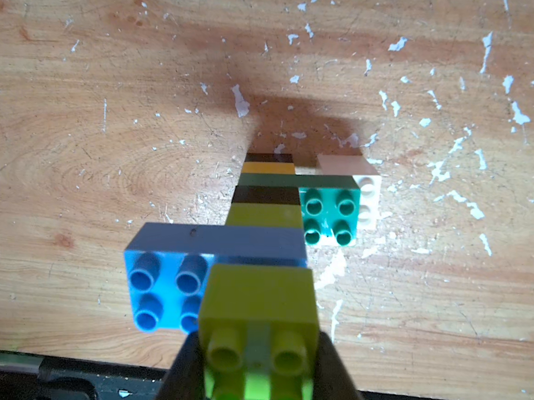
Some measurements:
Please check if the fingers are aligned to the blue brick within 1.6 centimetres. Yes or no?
No
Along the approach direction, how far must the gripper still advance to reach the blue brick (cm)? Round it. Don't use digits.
One centimetre
